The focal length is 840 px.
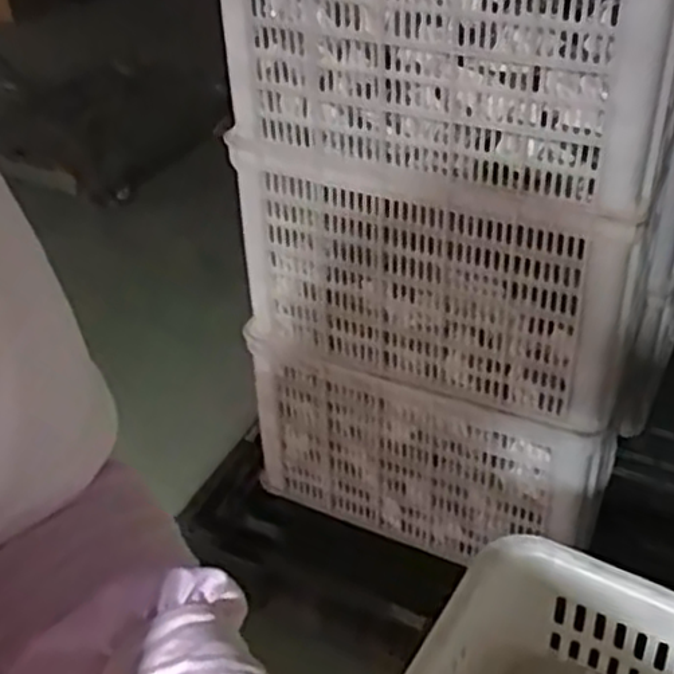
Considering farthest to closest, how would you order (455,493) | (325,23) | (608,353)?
(455,493)
(608,353)
(325,23)

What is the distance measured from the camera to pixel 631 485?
5.147ft

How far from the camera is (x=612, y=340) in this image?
1.097 m

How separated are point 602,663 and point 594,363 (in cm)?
48.0

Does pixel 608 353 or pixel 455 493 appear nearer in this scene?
pixel 608 353

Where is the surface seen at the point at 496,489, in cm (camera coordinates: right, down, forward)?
(25.0, 23.1, 134.0)

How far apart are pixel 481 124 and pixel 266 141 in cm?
32.2

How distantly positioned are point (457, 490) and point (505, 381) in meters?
0.243

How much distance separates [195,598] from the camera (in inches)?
12.55

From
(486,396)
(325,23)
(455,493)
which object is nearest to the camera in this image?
(325,23)

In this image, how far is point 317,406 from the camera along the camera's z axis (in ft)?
4.674

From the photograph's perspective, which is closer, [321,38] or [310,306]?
[321,38]

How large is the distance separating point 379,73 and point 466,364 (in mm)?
445

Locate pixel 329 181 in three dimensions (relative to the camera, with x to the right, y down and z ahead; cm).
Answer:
(-0.9, -21.7, 115.2)

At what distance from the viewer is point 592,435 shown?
3.893ft

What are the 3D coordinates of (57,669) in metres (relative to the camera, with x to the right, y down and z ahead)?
(-0.091, 0.107, 0.303)

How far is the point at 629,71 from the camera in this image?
0.880 metres

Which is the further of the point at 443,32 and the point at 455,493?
the point at 455,493

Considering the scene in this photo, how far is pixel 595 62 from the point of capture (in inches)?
35.08

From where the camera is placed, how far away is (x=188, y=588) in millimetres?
318

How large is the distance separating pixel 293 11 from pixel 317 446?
0.751 meters

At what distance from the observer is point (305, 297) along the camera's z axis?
1298mm

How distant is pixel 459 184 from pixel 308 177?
0.749 ft
